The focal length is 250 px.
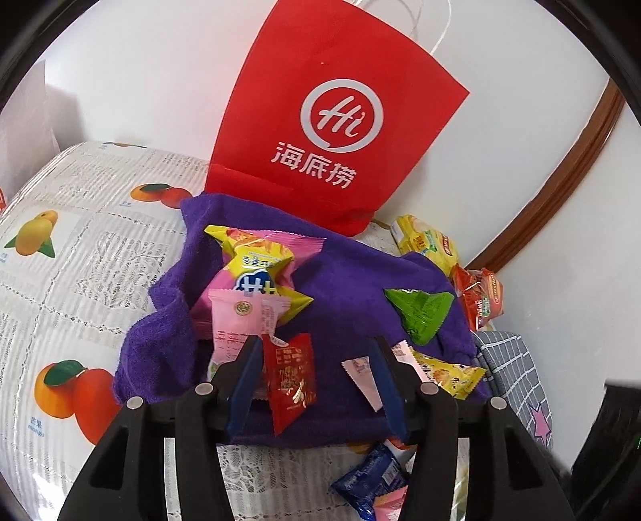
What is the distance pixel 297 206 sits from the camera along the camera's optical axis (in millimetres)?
294

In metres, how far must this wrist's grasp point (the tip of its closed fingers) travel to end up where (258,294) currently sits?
0.053

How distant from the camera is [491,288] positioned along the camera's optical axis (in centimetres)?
40.8

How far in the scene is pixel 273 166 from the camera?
248 millimetres

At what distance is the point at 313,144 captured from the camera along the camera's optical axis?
0.231 m

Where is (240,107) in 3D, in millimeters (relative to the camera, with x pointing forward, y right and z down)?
(191, -75, -169)

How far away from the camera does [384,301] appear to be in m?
0.294

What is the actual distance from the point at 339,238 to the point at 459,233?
41.9cm

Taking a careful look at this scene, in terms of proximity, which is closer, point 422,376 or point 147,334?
point 147,334

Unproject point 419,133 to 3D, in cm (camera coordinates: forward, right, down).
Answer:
(22.5, 11.6, -16.4)

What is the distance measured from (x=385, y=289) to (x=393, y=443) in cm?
18.5

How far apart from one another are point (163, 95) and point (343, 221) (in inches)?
13.07

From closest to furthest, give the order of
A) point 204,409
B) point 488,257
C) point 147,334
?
1. point 204,409
2. point 147,334
3. point 488,257

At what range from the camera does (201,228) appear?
0.190m

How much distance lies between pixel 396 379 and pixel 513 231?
68.1 centimetres

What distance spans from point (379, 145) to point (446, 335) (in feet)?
0.817

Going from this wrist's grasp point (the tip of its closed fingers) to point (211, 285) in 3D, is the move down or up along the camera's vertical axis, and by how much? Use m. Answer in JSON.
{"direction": "up", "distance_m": 0.030}

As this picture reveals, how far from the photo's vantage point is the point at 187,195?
26.5 cm

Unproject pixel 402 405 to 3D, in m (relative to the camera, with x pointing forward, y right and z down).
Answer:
(0.072, 0.029, 0.043)

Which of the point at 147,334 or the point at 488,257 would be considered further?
the point at 488,257

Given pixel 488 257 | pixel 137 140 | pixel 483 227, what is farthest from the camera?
pixel 488 257

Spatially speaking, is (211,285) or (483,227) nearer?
(211,285)

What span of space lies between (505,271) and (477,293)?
1.039ft

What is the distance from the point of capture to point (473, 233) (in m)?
0.537

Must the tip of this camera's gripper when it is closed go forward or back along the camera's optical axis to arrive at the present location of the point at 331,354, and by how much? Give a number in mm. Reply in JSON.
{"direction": "forward", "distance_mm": 80}

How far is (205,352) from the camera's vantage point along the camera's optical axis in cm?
15.9

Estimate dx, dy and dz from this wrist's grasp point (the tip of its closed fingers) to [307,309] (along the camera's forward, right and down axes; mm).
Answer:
(101, -8, -5)
